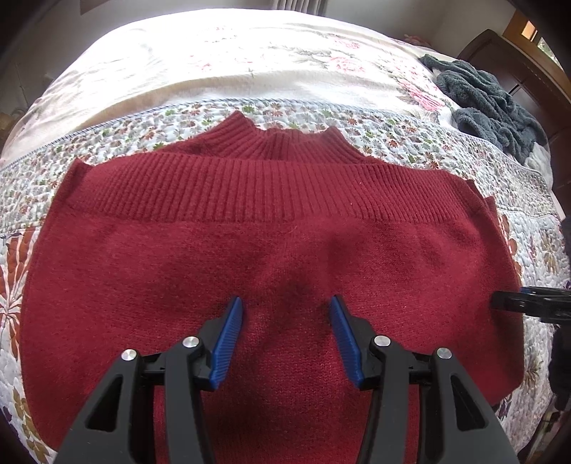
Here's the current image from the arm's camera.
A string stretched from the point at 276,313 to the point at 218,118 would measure 20.5 cm.
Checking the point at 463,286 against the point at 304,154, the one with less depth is the point at 463,286.
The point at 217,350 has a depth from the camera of 7.2 cm.
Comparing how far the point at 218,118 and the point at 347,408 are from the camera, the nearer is the point at 347,408.
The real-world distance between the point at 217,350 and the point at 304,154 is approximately 17.9 cm.
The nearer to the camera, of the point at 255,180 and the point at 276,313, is the point at 276,313.
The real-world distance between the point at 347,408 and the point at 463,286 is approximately 13.6 cm.
